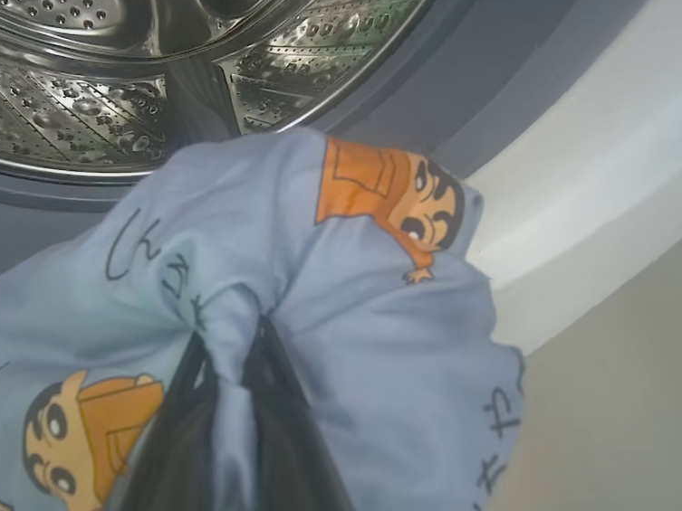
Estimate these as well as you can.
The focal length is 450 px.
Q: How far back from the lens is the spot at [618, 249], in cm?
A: 25.4 centimetres
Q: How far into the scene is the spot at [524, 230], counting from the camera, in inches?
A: 8.9 inches
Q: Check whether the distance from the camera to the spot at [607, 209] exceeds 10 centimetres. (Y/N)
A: Y
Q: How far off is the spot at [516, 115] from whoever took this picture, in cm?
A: 17.1 centimetres
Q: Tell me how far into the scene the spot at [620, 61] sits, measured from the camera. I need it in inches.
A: 6.1 inches
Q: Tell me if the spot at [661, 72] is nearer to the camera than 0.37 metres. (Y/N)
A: Y
